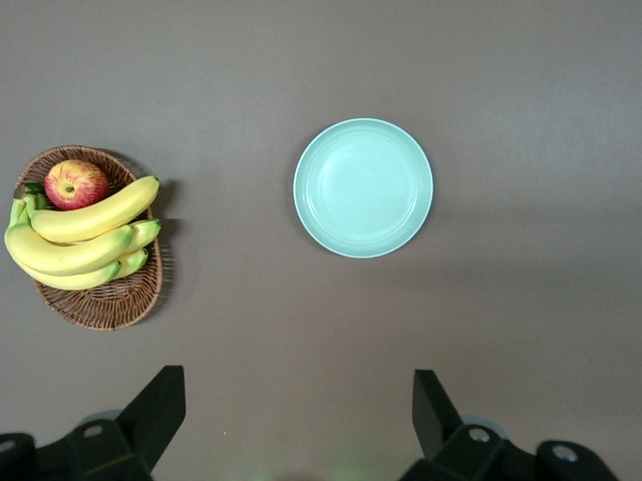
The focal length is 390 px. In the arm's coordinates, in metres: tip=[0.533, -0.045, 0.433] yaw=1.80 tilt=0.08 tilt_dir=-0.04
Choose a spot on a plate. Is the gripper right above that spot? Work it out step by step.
Plate: at (362, 175)
Spot straight below the gripper: (322, 241)
Gap right in the image: about 0.059 m
Gap up in the image: about 0.095 m
Image right, in the arm's axes = (cos(yaw), sin(yaw)) = (cos(1.80), sin(1.80)) = (-0.227, 0.974)
Image up, in the arm's axes = (-sin(yaw), cos(yaw)) = (-0.974, -0.227)
Move = gap right * image right + gap up * image up = 0.059 * (-0.227, 0.974) + 0.095 * (-0.974, -0.227) = (-0.106, 0.036) m
New position = tip + move = (0.533, -0.045) + (-0.106, 0.036) = (0.427, -0.009) m
Distance to move = sqrt((-0.106)^2 + 0.036^2) = 0.112 m
Lined up (within 0.02 m)? 0.112 >= 0.02, so no
